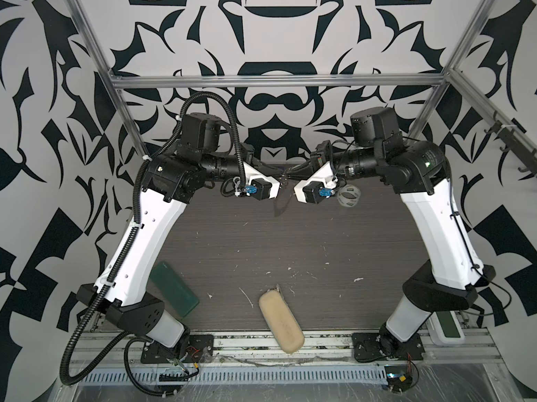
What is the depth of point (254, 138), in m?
1.166
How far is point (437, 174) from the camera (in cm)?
42.1
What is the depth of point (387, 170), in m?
0.415
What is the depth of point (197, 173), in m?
0.438
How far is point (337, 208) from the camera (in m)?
1.083
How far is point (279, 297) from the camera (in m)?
0.815
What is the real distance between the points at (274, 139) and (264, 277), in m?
0.604
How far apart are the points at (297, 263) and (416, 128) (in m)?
0.759
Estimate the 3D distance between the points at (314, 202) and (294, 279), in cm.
52.7
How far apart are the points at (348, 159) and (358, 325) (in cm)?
58.7
